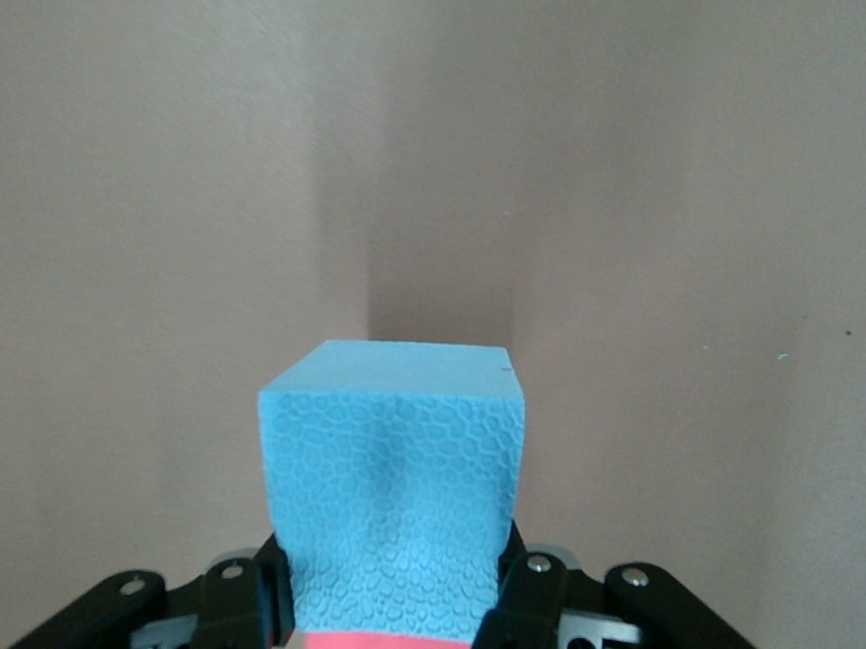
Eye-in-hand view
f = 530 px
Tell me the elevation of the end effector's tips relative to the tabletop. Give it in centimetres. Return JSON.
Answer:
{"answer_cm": 6.8}
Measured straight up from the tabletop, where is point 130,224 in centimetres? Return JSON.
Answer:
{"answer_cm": 0.0}
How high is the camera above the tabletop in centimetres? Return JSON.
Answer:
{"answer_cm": 21.8}
